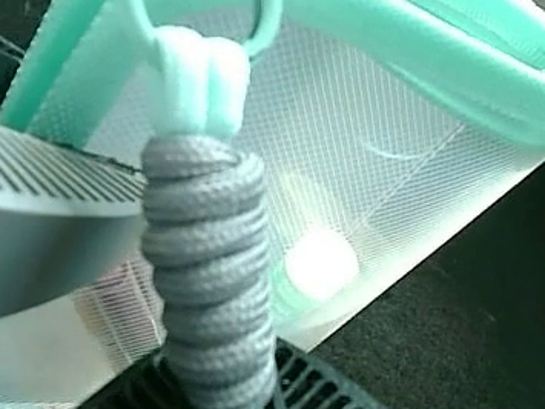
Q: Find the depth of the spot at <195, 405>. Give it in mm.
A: Roughly 101 mm from the viewpoint.
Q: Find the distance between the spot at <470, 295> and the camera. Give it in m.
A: About 0.355 m from the camera.
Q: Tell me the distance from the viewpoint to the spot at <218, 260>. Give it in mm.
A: The camera is 97 mm from the spot at <218, 260>.
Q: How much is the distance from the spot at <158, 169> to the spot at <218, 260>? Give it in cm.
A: Just about 1.5 cm.
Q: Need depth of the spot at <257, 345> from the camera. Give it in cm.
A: The camera is 10.1 cm from the spot at <257, 345>.
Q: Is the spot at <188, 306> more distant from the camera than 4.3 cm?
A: yes
